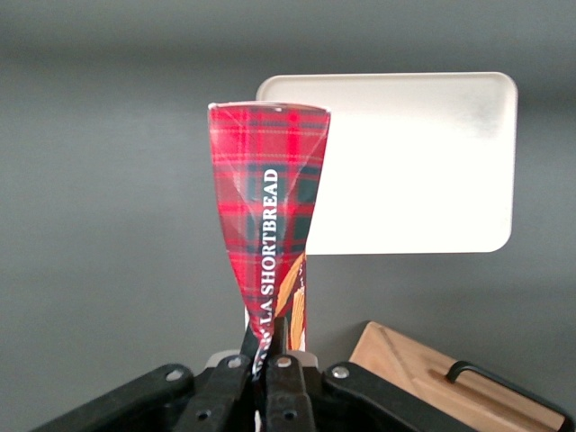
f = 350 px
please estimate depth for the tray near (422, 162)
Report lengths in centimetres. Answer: 52.1 centimetres
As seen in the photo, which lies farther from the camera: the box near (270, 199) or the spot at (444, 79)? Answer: the spot at (444, 79)
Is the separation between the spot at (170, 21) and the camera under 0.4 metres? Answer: no
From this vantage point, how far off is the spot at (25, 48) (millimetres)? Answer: 521 millimetres
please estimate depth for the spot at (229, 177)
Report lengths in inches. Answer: 4.6 inches
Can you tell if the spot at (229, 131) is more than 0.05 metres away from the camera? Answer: yes
